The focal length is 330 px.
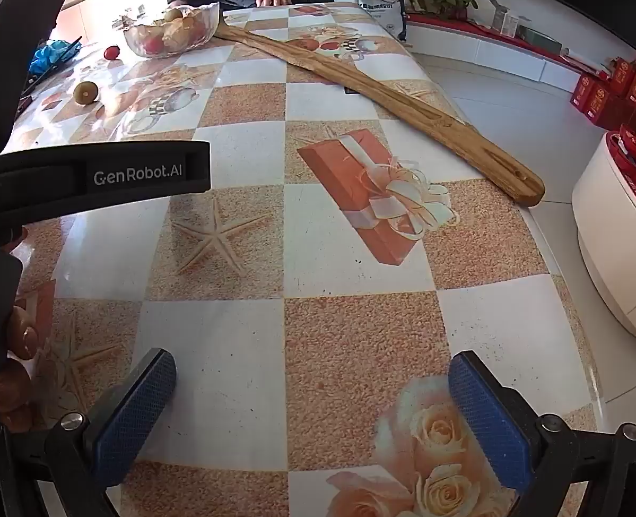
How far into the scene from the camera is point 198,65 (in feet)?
0.912

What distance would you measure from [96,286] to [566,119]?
7.397 ft

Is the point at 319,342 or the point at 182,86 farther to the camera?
the point at 182,86

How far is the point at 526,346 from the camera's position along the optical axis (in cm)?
11.2

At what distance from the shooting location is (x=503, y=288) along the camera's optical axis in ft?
0.424

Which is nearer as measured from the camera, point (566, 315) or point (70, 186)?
point (70, 186)

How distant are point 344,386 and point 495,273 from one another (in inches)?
3.36

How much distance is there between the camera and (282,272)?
136mm

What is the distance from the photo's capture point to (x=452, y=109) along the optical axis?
0.702ft

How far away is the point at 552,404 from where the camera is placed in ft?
0.317

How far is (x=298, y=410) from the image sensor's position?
10.4 centimetres

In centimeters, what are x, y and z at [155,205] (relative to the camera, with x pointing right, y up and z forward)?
(-8.7, 2.9, 15.8)

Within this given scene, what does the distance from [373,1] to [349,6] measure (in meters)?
1.098

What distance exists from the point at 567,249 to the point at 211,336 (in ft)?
3.639

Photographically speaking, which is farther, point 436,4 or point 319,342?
point 436,4

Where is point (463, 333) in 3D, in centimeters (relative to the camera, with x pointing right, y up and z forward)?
(5.8, -3.0, 11.9)

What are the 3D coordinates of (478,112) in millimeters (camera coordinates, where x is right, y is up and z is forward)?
(742, 672, 1275)

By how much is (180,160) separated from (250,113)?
4.73 inches

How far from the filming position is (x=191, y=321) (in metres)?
0.122

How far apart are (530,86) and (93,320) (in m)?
2.433

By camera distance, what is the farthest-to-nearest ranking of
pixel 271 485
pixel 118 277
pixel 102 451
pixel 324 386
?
pixel 118 277
pixel 324 386
pixel 271 485
pixel 102 451

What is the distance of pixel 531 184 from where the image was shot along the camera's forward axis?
15.4 cm

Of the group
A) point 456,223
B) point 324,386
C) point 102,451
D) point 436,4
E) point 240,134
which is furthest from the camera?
point 436,4
